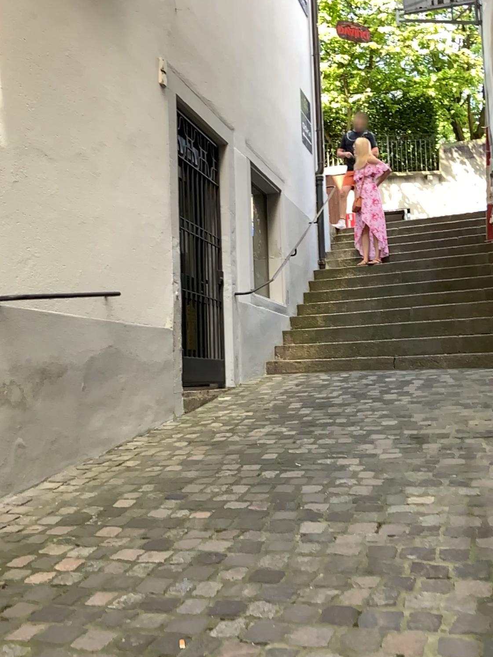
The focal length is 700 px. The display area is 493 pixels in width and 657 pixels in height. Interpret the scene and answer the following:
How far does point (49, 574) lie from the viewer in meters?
2.16

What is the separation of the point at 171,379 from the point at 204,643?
315cm

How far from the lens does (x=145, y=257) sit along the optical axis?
14.4 ft

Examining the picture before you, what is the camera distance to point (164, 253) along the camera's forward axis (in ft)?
15.3

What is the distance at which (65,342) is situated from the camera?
141 inches

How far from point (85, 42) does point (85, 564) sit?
2.90 meters

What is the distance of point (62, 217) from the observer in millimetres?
3604

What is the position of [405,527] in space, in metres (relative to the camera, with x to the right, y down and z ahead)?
(0.51, 0.64, 2.27)

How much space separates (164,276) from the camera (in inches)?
184

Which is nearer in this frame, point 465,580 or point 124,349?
point 465,580

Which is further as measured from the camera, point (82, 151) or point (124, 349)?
point (124, 349)

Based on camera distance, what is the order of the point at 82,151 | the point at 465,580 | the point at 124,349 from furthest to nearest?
the point at 124,349, the point at 82,151, the point at 465,580

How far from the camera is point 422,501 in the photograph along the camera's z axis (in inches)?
98.9

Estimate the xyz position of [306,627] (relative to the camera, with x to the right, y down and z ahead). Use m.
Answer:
(0.14, 0.70, 1.68)

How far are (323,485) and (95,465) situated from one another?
1.25 m

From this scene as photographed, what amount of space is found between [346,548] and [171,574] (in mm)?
529

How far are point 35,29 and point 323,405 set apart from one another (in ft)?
9.15

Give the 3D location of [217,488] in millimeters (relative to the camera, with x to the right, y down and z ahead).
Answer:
(-119, 659, 2938)

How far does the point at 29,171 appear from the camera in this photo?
11.0 feet

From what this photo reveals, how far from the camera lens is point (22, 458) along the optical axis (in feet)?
10.4

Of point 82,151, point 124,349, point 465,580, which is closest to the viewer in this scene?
point 465,580

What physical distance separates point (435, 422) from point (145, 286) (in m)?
1.92
